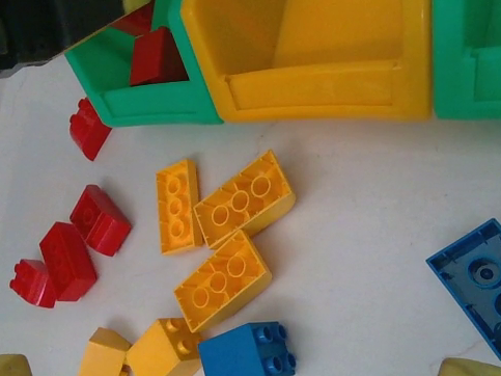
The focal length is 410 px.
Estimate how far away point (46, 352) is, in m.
0.376
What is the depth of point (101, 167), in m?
0.368
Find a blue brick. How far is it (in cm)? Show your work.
Position in the image: (248, 360)
Opposite edges: (204, 371), (286, 344)
Size in the image = √((286 − 204)² + (371 − 344)²) = 86 px
Real size ≈ 4.8 cm
Depth = focal length × real size ÷ size in the image = 410 × 4.8 ÷ 86 = 22.9 cm
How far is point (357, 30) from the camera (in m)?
0.235
